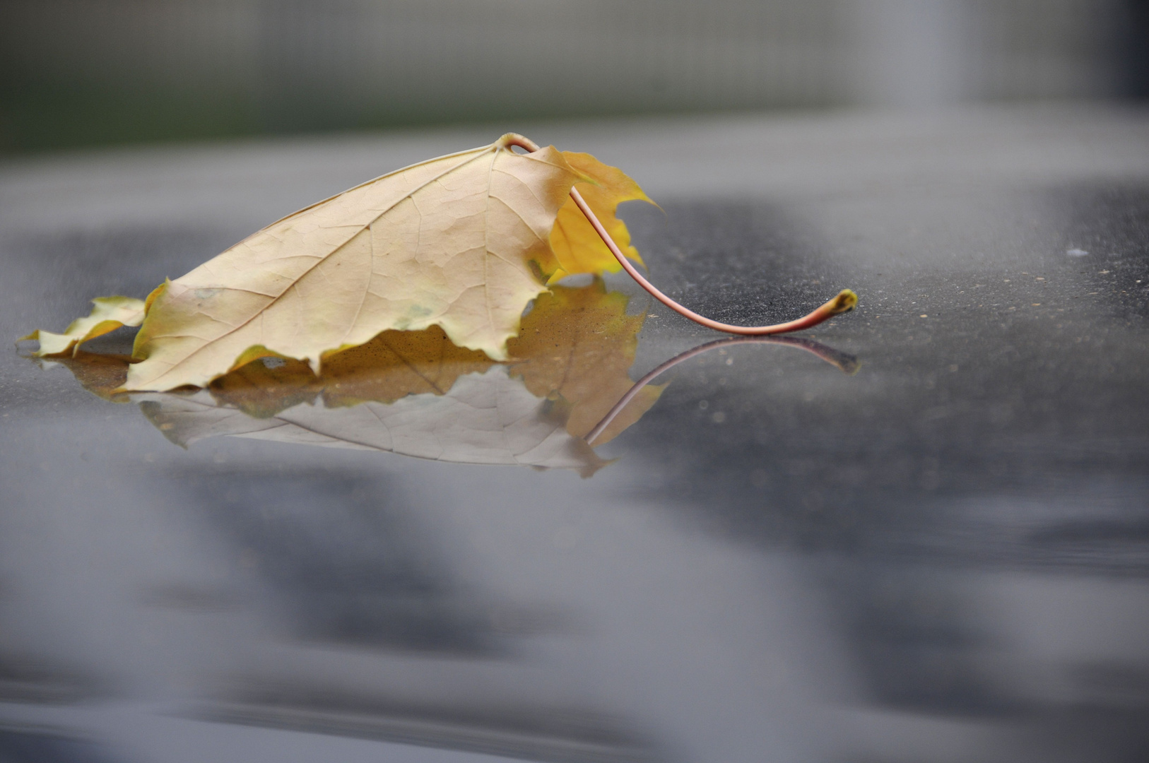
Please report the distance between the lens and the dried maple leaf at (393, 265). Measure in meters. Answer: 0.236
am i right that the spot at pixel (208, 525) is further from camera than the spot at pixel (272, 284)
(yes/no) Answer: no
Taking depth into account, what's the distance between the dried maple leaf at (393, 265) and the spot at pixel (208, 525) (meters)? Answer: 0.076
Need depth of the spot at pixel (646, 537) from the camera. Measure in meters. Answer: 0.167
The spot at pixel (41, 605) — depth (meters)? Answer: 0.160
